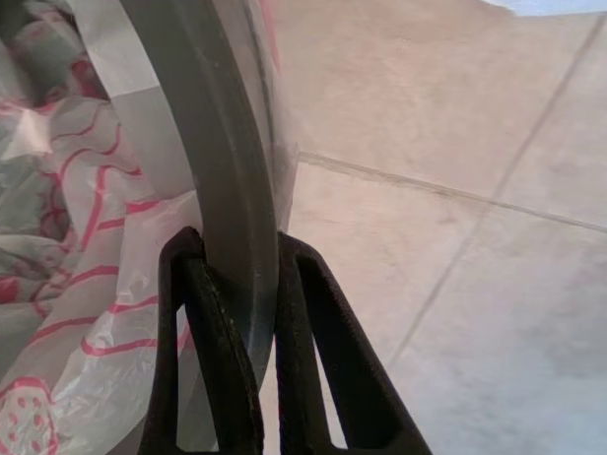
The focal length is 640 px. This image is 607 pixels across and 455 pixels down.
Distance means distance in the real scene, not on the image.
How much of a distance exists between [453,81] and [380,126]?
4.5 centimetres

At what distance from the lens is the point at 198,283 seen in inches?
4.40

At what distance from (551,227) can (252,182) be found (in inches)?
14.24

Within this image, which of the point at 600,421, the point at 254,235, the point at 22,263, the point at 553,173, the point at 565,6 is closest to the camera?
the point at 254,235

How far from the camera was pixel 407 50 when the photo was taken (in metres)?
0.36

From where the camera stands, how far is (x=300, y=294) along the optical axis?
11.6 cm

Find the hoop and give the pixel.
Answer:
[198, 98]

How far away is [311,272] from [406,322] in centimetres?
37.1

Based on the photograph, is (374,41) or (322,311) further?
(374,41)

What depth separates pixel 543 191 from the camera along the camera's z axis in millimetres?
417

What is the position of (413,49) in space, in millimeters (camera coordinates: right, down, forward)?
(56, -93, 357)

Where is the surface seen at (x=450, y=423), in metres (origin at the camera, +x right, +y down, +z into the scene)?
(0.123, 0.168, 0.557)

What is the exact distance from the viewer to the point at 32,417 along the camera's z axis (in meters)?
0.15

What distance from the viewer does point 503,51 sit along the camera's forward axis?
36.1 centimetres

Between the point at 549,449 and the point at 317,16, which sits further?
the point at 549,449

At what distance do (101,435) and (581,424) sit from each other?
510 mm

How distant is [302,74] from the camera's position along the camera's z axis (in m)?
0.36

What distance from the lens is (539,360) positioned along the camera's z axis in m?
0.51
